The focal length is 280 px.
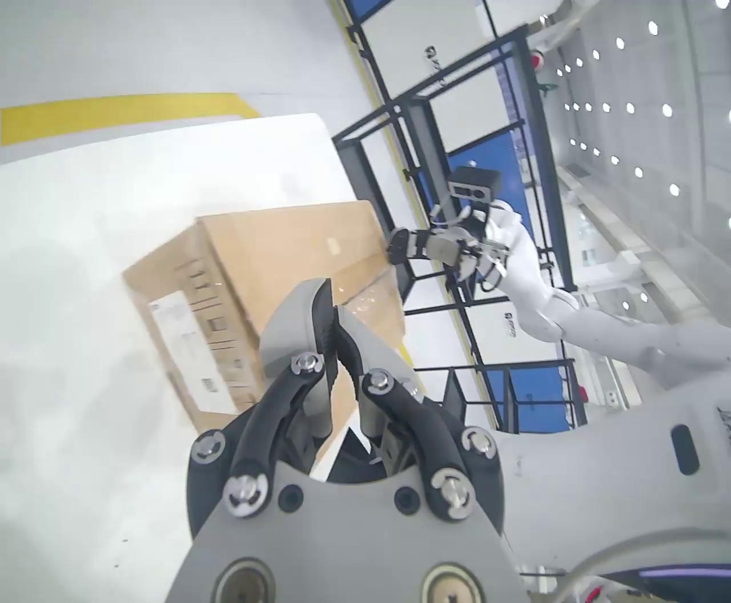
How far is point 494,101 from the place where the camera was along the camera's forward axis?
229.5 cm

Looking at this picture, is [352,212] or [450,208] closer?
[352,212]

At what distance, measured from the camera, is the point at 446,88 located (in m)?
1.059

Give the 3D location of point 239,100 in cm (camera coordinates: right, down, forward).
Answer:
(-51.6, -96.1, 122.7)

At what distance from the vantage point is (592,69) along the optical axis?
368.2 centimetres

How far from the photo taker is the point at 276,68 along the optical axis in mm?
1499

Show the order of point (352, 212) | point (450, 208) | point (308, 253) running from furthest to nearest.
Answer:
point (450, 208) → point (352, 212) → point (308, 253)

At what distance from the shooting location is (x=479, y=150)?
2583 millimetres

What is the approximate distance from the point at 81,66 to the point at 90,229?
39.02 inches

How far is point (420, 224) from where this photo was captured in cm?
312.8

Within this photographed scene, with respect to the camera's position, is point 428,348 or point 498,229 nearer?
point 498,229

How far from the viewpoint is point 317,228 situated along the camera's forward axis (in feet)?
0.997

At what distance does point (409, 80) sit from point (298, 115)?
259.6 cm

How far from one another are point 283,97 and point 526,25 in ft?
4.333

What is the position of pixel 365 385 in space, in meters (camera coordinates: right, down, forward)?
(0.005, 0.025, 0.086)

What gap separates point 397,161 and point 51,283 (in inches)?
123.97

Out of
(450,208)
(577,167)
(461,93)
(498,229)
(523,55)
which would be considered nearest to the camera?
(498,229)

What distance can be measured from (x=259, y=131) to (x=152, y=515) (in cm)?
57.8

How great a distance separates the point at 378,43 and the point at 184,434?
333.1 cm

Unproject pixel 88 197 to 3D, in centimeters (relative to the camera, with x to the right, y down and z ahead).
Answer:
(-26.8, -11.2, 26.2)

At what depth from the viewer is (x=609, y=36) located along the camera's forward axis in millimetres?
3350

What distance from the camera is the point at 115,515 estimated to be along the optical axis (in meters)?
0.243

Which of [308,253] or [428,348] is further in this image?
[428,348]
